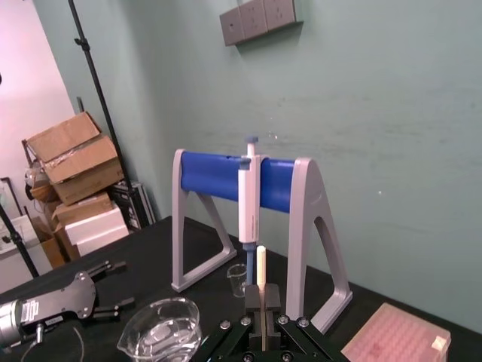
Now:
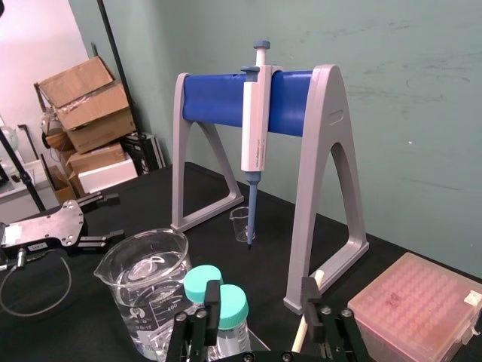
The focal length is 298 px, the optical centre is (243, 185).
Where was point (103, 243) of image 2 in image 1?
[116, 313]
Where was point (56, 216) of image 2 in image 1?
[70, 289]
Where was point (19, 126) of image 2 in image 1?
[2, 179]
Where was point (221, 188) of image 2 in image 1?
[215, 242]
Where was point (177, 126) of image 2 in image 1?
[176, 195]
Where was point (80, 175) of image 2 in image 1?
[66, 227]
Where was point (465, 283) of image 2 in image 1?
[432, 329]
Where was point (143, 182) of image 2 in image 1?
[138, 239]
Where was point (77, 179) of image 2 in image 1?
[64, 232]
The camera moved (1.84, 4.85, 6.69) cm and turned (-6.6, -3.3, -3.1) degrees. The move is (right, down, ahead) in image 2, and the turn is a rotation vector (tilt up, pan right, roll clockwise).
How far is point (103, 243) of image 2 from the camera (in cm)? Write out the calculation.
In image 1: (116, 313)
Lens distortion: small
With the camera's turn undone = (116, 313) rotated by (6.6, 3.3, 3.1) degrees = (135, 266)
Parallax in x = 135 - 103 = 32 px
Pixels from centre = 135 - 243 = -108 px
Depth = (focal length * move right - pixels from centre * move ahead) / parallax = (298 * 1.84 - (-108) * 6.69) / 32 = (548.32 - (-722.52)) / 32 = 1270.84 / 32 = 39.7 cm
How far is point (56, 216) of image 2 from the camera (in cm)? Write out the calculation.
In image 1: (70, 289)
Lens distortion: small
With the camera's turn undone = (70, 289) rotated by (6.6, 3.3, 3.1) degrees = (93, 241)
Parallax in x = 93 - 56 = 37 px
Pixels from centre = 93 - 243 = -150 px
Depth = (focal length * move right - pixels from centre * move ahead) / parallax = (298 * 1.84 - (-150) * 6.69) / 37 = (548.32 - (-1003.5)) / 37 = 1551.82 / 37 = 41.9 cm
